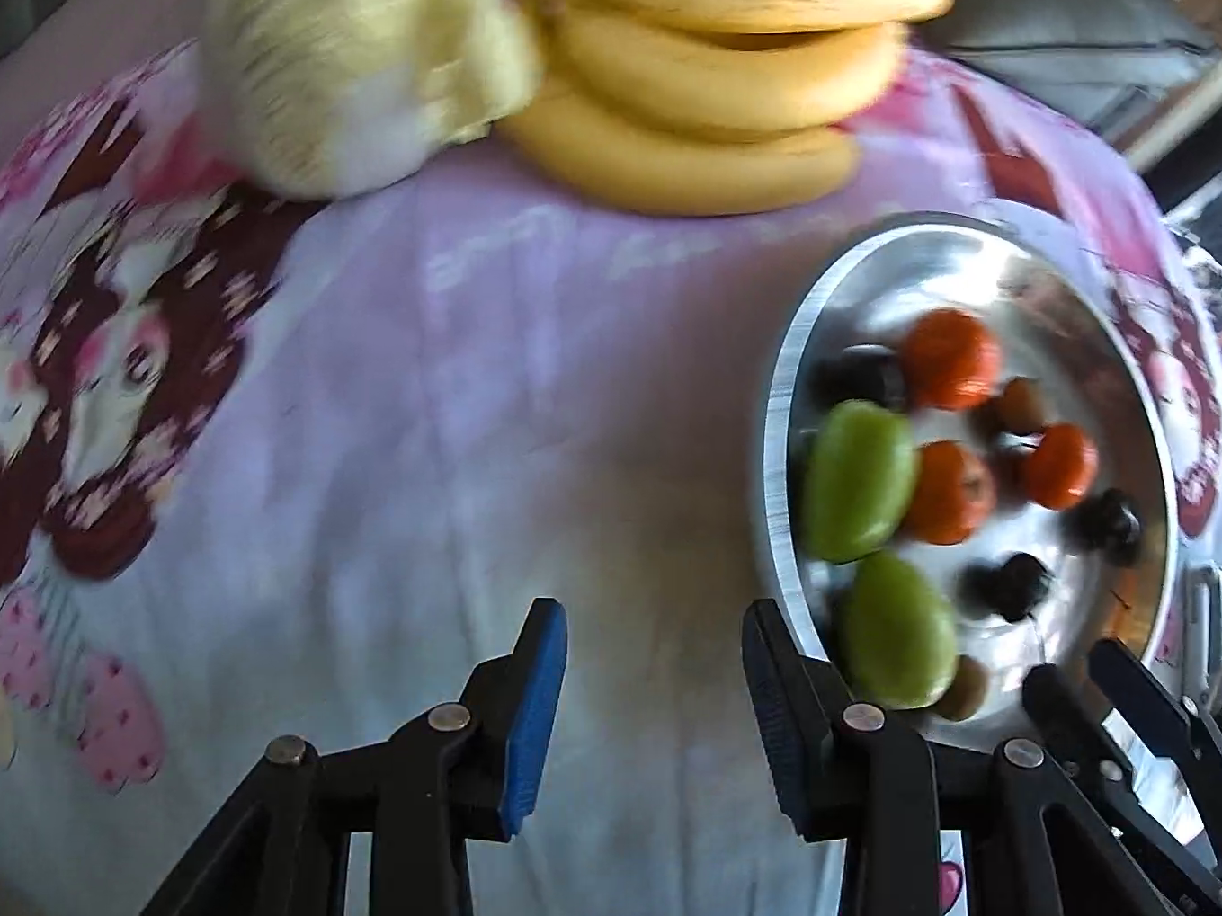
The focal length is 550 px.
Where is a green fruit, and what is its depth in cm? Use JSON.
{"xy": [860, 478], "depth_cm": 15.8}
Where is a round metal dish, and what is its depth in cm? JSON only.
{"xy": [920, 263], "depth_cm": 19.3}
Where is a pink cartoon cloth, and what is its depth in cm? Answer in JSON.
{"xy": [271, 466], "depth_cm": 15.7}
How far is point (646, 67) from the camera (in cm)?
14.7
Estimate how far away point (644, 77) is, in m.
0.149
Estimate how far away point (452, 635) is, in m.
0.157
